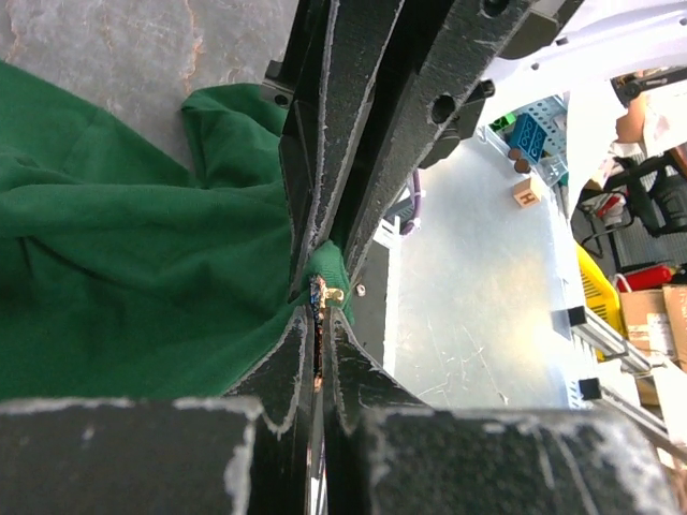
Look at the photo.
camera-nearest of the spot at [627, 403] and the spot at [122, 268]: the spot at [122, 268]
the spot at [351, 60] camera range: 142 millimeters
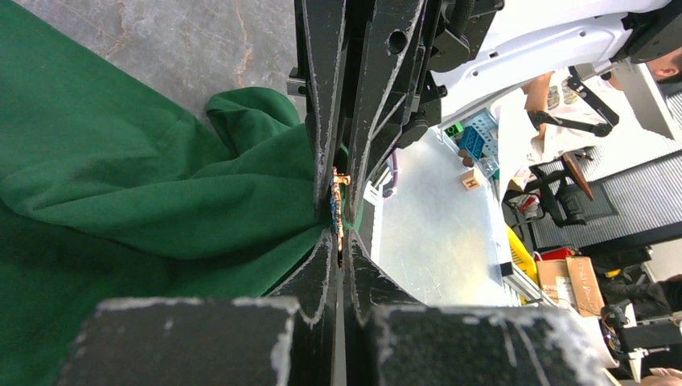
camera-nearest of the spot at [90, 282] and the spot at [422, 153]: the spot at [90, 282]
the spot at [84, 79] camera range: 256 millimeters
